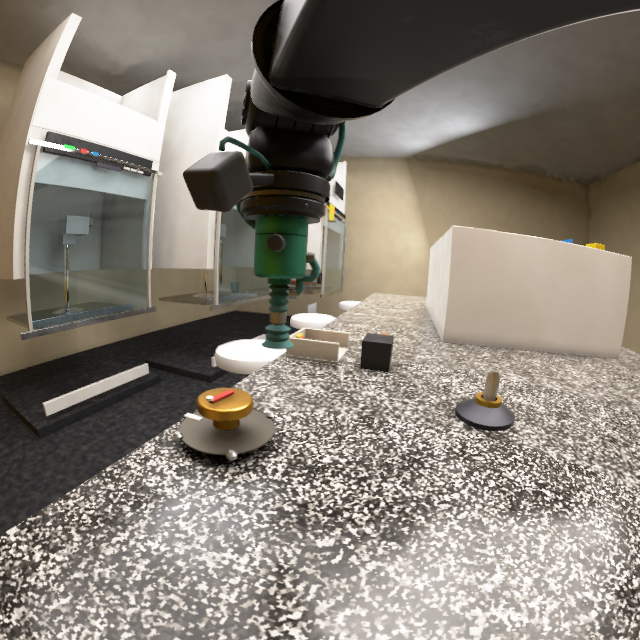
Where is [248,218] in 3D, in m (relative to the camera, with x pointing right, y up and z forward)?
(-0.053, 0.076, 0.219)

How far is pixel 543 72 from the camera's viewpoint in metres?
1.73

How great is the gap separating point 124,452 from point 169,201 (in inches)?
82.89

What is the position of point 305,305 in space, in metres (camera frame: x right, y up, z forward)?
(-0.285, 0.285, 6.081)

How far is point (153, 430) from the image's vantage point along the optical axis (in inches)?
66.84

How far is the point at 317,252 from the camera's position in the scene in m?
3.74

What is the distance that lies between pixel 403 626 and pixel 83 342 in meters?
4.10

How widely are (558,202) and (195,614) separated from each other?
6.70 m

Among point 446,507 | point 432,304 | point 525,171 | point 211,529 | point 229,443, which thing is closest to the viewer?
point 211,529

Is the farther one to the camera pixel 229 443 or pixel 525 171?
pixel 525 171

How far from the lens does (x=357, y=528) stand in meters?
0.22

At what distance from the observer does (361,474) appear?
0.974 feet

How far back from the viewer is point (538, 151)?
3.50 metres

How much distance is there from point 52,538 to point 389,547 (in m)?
0.28

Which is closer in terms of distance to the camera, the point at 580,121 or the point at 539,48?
the point at 539,48

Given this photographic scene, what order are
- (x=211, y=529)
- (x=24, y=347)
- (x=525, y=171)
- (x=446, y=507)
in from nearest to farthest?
(x=211, y=529)
(x=446, y=507)
(x=24, y=347)
(x=525, y=171)

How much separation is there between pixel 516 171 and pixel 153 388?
254.61 inches

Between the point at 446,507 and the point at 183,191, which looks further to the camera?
the point at 183,191

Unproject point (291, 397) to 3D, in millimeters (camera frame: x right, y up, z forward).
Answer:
(-46, -124, 485)

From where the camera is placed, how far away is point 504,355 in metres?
0.78

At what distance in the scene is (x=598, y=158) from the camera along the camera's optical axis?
114.88 inches

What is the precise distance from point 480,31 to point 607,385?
832mm

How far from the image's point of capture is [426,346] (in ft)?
2.80
